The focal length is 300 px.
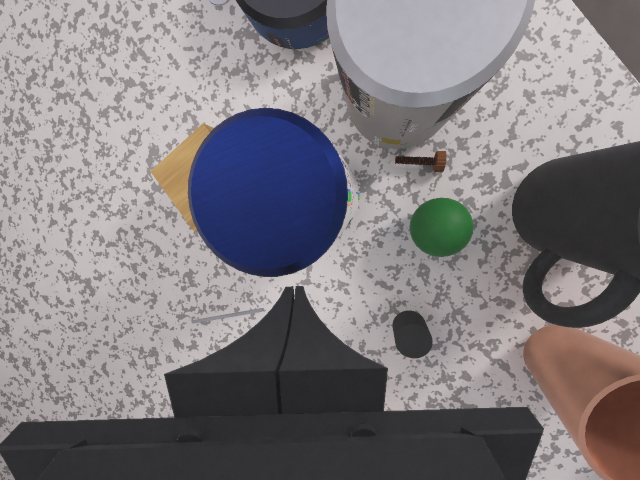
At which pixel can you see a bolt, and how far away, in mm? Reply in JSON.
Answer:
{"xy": [426, 161], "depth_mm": 209}

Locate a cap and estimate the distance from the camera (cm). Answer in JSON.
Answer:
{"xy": [411, 334], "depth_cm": 21.0}

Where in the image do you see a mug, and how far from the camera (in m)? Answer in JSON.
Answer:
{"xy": [583, 228], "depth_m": 0.142}

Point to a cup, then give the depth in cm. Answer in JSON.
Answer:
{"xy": [578, 388], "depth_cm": 15.8}

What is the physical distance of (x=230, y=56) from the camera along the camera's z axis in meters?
0.230

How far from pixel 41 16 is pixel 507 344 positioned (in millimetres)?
458

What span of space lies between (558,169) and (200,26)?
0.874 ft

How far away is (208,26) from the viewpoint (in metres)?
0.230

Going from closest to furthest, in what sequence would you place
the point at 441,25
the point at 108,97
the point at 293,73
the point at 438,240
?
the point at 441,25
the point at 438,240
the point at 293,73
the point at 108,97

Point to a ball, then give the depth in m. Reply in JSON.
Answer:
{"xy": [441, 227], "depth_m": 0.184}

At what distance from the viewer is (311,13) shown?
18.5cm

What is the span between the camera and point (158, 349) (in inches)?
10.94

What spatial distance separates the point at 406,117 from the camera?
0.132 metres

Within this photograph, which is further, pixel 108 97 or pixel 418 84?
pixel 108 97

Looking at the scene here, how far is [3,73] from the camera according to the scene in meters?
0.265

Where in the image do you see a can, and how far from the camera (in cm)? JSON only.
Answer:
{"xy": [270, 192], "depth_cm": 11.4}

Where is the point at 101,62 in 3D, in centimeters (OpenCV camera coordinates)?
(-18.0, -14.6, 24.9)

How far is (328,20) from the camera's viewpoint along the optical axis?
117 mm

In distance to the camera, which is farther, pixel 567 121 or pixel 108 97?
pixel 108 97

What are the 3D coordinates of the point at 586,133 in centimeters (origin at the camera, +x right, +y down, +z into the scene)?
(17.6, -7.0, 19.9)

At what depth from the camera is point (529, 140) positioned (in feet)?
0.672

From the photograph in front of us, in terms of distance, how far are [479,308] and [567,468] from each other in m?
0.142

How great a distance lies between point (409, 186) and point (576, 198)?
97 mm
